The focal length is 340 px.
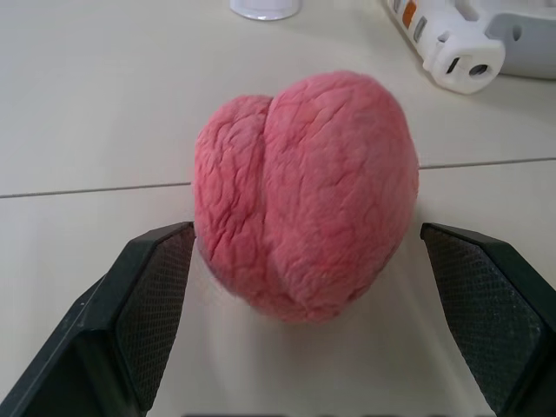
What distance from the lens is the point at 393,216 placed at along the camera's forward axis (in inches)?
3.05

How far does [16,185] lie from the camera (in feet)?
0.420

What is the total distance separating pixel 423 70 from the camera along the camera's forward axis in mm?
183

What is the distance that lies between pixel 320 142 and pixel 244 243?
0.093ft

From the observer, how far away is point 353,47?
19.2cm

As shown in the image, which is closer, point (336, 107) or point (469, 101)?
point (336, 107)

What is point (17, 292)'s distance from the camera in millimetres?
107

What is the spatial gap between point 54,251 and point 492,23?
20.8 cm

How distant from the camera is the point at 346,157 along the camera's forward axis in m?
0.075

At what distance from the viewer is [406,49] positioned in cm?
19.2

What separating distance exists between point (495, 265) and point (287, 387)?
6.3cm

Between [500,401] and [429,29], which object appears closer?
[500,401]

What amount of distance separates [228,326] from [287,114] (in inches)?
2.55

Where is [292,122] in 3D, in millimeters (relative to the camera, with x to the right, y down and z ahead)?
(3, -20, 81)

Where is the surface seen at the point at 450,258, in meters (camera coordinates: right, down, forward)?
(0.043, 0.012, 0.086)

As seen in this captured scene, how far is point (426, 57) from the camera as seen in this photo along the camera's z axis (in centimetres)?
17.6

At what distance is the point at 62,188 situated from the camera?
0.128 metres

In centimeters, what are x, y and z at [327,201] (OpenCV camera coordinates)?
(1.1, -0.2, 7.3)
